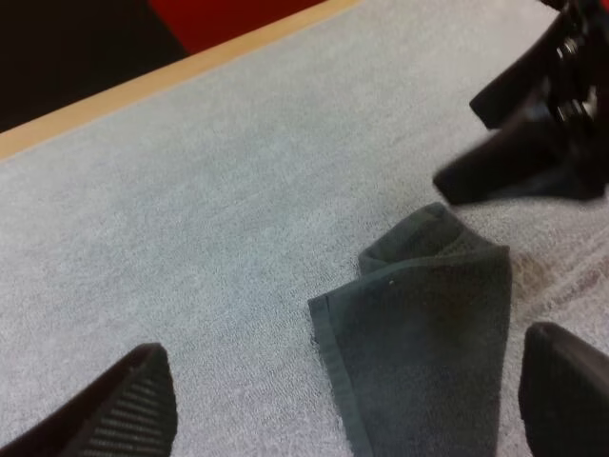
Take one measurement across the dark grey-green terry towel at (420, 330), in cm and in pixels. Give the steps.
True span: about 14.4 cm
Endpoints: (314, 330), (507, 330)
Span in pixels = 507 - 314 = 193 px
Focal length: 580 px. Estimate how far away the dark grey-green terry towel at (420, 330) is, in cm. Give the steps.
Distance from the camera = focal length * true span / span in pixels = 580 * 14.4 / 193 = 43.3 cm
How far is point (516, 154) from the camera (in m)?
0.244
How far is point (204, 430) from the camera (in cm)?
39.5
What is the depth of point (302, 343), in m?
0.434
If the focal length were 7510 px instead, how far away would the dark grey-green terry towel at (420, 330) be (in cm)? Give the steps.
Distance from the camera = focal length * true span / span in pixels = 7510 * 14.4 / 193 = 560.3 cm
